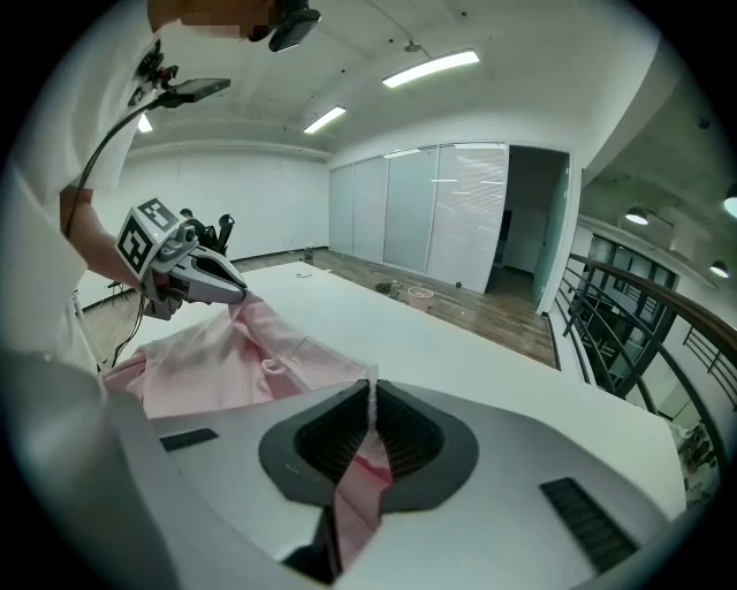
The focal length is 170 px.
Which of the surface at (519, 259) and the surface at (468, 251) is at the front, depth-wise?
the surface at (468, 251)

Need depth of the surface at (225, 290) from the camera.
0.18 m

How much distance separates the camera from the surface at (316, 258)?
4.02 m

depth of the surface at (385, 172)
3.16 m

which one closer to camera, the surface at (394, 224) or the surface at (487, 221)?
the surface at (487, 221)

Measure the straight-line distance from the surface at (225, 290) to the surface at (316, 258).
4.16 m

